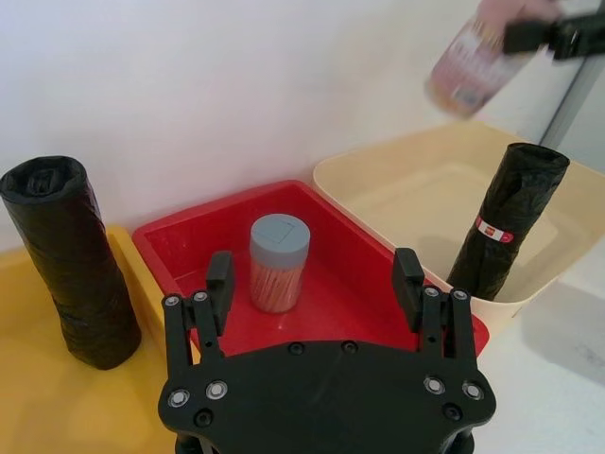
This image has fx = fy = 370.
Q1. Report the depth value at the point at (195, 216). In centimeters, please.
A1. 34.9 cm

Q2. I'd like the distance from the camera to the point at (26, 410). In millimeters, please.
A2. 256 mm

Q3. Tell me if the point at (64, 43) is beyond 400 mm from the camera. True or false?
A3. false

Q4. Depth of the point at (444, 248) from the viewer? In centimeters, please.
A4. 48.0 cm

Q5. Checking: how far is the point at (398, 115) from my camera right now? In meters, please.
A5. 0.491 m

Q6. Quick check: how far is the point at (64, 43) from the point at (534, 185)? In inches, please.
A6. 13.8 in

